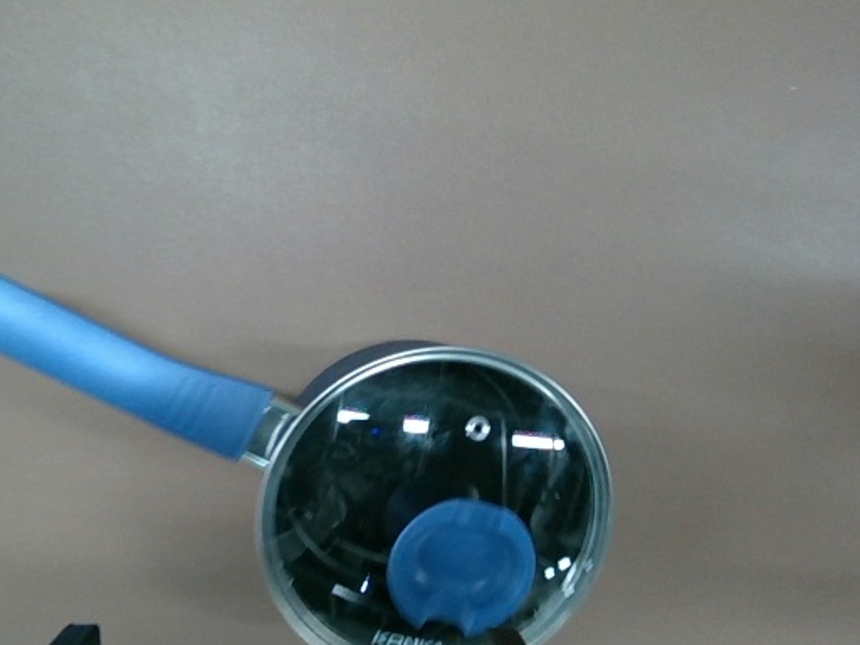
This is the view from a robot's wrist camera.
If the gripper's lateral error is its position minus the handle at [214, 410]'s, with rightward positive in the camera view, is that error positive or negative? positive
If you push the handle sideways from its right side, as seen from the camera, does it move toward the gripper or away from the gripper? away from the gripper
